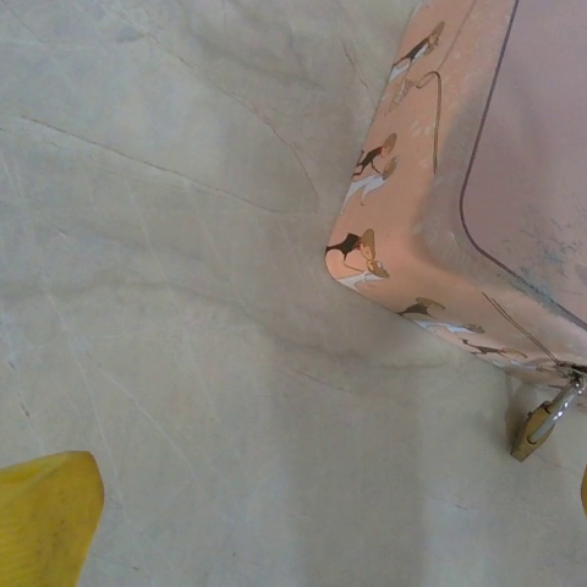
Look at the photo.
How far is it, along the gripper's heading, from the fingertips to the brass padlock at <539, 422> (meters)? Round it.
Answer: 0.13 m
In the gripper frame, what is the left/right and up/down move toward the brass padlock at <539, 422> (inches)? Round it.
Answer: 4 in to the right / 4 in down
